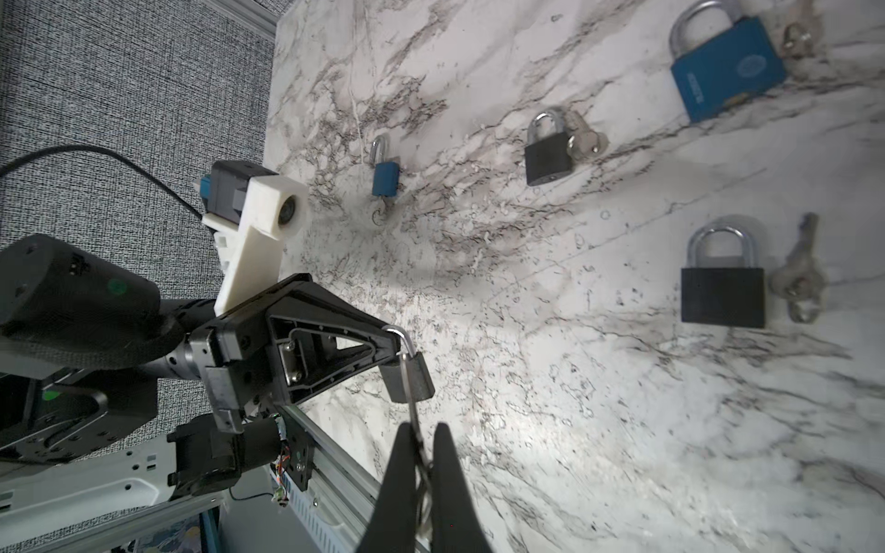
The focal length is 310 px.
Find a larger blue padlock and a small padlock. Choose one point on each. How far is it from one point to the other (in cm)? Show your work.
Larger blue padlock: pixel (733, 67), depth ≈ 15.7 cm
Small padlock: pixel (723, 292), depth ≈ 15.7 cm
Offset across the image ≈ 10.7 cm
Depth offset = 15.7 - 15.7 = 0.0 cm
Distance = √(offset across the image² + depth offset²) = √(10.7² + 0.0²) = 10.7 cm
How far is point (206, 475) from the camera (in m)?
0.403
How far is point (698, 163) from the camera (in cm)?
17.6
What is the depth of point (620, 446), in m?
0.191
